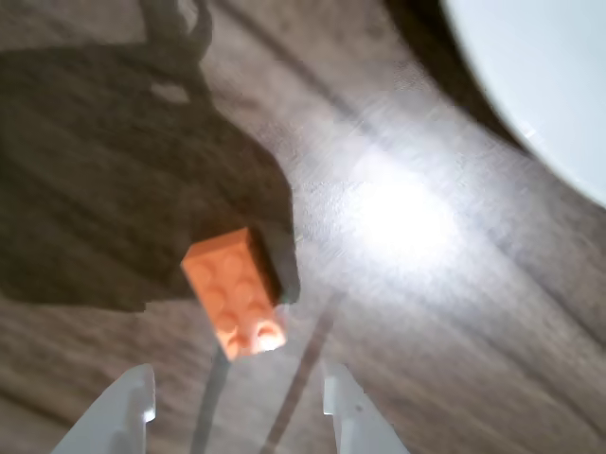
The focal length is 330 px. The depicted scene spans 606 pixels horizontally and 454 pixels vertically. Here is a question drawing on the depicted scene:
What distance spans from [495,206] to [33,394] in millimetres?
157

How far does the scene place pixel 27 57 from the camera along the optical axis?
0.075 metres

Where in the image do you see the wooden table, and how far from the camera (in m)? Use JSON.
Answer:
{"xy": [445, 313], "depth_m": 0.109}

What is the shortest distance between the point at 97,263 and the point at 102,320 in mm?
19

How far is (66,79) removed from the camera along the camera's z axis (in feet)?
0.252

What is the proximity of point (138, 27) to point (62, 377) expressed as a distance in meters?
0.105

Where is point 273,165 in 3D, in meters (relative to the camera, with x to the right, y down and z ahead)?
(-0.001, -0.022, 0.087)

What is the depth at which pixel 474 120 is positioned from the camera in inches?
3.40

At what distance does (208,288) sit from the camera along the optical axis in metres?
0.085

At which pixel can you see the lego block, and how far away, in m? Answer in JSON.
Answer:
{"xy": [234, 292], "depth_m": 0.086}

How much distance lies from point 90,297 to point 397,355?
0.101 m

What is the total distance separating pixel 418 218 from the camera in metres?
0.096

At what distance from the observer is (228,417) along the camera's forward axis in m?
0.120

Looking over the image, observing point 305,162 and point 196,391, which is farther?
point 196,391

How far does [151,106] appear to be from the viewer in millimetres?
80

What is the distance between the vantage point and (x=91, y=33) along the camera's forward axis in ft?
0.242

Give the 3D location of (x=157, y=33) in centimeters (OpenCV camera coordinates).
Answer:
(-2.7, -4.9, 7.5)

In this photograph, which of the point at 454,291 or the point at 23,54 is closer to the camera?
the point at 23,54
